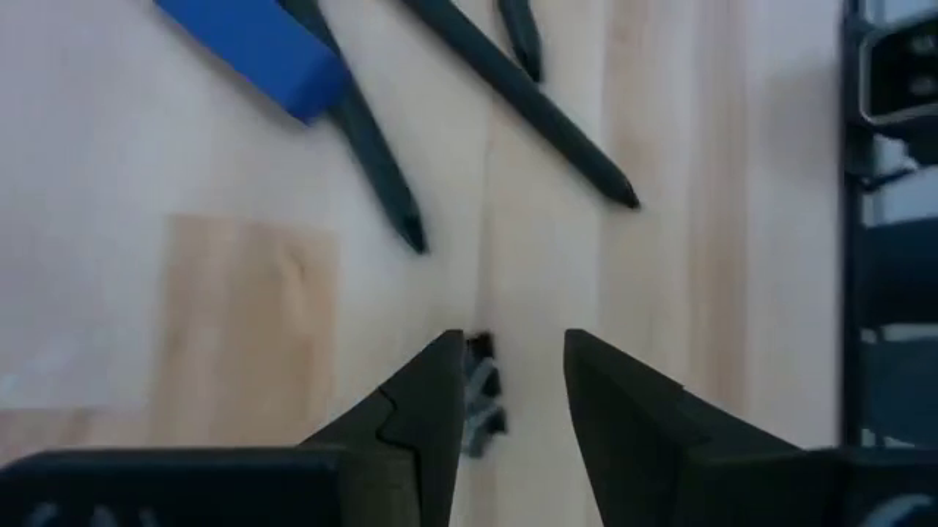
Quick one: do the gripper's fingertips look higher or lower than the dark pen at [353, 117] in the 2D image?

Lower

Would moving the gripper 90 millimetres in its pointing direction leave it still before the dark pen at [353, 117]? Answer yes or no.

No

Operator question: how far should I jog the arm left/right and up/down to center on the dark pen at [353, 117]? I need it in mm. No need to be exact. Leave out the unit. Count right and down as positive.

[-45, -49]

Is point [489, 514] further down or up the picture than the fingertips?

Down

